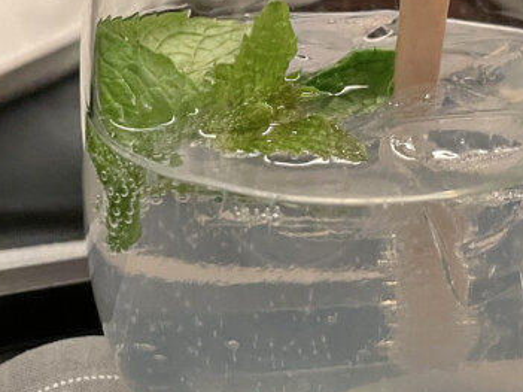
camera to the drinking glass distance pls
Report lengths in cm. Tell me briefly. Somewhere near 21.4 cm.
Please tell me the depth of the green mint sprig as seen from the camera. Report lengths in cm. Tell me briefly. The green mint sprig sits about 21.6 cm away.
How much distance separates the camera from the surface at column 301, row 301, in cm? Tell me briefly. 20.7 cm, roughly.
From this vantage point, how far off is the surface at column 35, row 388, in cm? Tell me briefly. Estimated at 25.4 cm.
